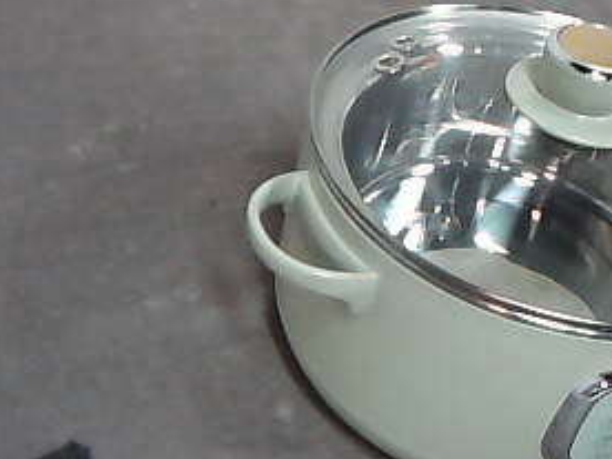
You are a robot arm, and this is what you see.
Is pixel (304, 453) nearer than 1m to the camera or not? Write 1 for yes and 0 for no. 1
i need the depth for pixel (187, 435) 0.493m
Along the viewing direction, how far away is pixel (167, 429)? 0.495m
